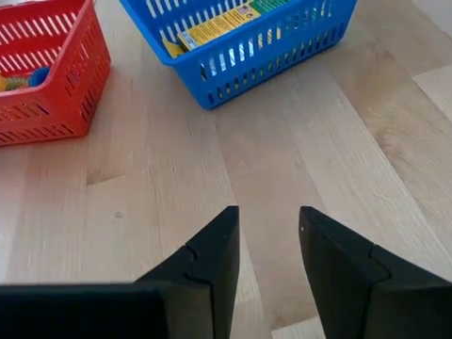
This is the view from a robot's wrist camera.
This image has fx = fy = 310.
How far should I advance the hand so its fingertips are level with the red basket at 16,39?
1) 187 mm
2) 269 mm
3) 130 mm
1)
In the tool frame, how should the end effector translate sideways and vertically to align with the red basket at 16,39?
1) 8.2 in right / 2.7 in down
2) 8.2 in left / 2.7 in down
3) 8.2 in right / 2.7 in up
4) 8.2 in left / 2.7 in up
4)
